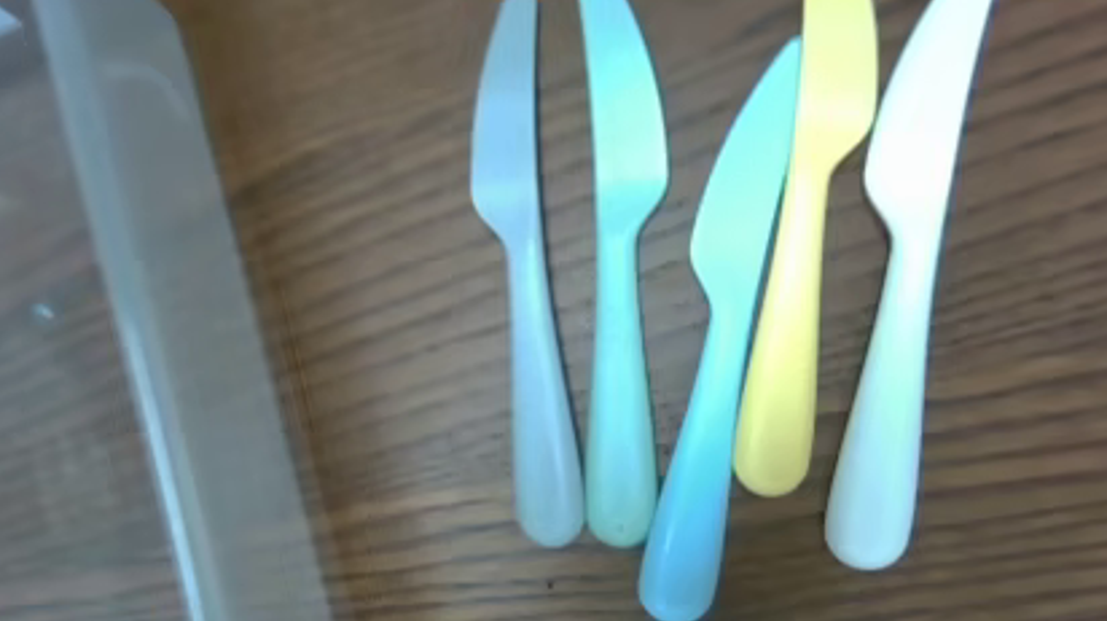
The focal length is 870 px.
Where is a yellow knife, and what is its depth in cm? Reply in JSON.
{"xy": [836, 81], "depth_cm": 25.2}
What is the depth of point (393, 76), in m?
0.29
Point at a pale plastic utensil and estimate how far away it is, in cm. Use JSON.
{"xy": [920, 122], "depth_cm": 24.7}
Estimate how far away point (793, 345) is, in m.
0.25
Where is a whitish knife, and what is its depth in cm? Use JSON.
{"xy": [501, 149], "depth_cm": 27.5}
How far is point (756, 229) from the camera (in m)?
0.26
